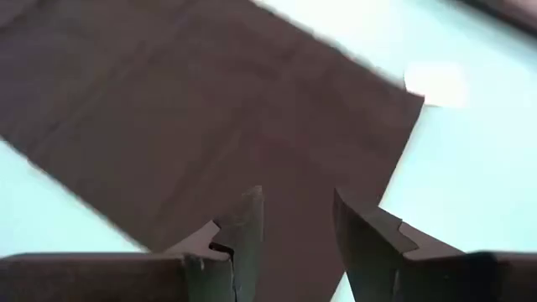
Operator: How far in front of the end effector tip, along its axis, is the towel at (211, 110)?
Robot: 121 millimetres
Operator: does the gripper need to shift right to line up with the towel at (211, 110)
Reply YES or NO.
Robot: NO
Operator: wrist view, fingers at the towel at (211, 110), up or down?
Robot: Up
